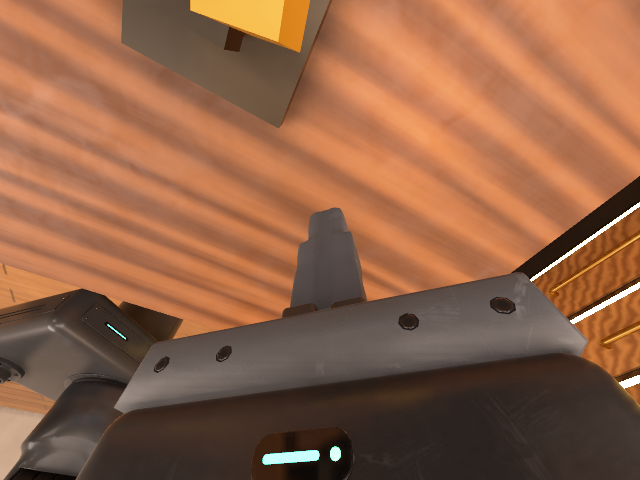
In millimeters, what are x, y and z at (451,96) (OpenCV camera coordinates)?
(120, -131, 225)

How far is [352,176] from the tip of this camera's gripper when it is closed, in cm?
13.4

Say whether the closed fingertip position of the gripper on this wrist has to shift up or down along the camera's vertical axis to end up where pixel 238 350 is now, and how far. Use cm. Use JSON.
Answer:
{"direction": "down", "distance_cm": 4.1}

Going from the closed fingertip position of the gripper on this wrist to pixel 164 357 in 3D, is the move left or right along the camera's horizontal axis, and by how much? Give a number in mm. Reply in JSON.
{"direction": "left", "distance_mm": 53}

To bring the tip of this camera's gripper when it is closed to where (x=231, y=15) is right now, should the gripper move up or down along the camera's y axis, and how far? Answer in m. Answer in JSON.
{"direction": "up", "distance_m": 0.035}

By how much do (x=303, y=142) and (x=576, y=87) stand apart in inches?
9.77

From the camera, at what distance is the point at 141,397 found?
0.215 feet

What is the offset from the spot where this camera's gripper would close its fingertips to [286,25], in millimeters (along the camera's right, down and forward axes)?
(-14, -39, -97)

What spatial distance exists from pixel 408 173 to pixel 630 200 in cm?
140.2

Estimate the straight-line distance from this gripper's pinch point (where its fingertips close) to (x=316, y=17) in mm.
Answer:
152

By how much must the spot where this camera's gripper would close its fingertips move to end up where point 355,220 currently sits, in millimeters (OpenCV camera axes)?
(38, -13, 148)

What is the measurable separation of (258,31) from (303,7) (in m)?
0.036

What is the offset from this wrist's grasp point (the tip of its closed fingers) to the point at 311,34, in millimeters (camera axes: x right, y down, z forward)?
(-12, -142, 29)

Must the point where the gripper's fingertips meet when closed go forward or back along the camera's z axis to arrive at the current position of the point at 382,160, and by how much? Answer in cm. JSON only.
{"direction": "forward", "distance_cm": 10.5}

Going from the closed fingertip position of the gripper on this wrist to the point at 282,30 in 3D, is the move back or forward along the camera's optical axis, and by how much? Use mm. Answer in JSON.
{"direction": "back", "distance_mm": 100}

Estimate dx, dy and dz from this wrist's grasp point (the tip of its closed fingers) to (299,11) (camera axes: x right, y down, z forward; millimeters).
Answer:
(-12, -54, -85)

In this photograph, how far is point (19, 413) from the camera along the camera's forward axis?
2.631 meters

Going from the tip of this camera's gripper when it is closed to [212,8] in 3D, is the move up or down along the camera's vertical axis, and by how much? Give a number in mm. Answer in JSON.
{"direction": "up", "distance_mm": 36}

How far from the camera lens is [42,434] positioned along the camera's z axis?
0.394m

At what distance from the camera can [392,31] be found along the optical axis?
200 mm
